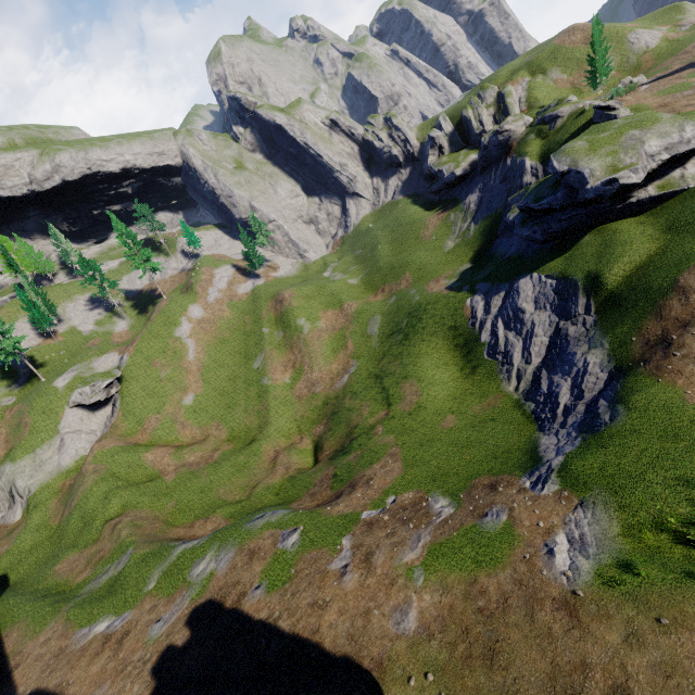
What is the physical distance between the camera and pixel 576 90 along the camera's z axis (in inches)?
2136

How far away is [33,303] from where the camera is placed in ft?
197

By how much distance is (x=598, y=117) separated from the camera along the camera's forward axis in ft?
123

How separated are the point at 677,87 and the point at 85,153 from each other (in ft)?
307

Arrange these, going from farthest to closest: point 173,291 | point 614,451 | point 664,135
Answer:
1. point 173,291
2. point 664,135
3. point 614,451

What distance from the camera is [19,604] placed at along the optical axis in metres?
28.2

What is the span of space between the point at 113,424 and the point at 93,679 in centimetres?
3498

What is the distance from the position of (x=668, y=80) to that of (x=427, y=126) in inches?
1544

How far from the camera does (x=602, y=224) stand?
105ft

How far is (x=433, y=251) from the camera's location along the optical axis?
54.7m

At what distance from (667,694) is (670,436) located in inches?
444

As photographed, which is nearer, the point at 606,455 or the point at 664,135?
the point at 606,455

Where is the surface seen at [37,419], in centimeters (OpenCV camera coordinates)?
(-4330, 1009, 4853)

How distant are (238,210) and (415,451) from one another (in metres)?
64.7

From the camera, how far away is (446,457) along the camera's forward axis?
2791 cm

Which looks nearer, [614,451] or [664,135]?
[614,451]

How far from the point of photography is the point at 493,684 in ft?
43.2

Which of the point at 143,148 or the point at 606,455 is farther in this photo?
the point at 143,148

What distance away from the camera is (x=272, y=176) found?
252 ft

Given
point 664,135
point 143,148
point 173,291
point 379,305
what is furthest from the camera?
point 143,148

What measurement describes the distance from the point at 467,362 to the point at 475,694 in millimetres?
27864

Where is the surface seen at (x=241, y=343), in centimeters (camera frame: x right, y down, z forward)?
(-1778, -64, 5834)

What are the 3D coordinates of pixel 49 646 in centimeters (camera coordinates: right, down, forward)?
(-2010, 2018, 2344)
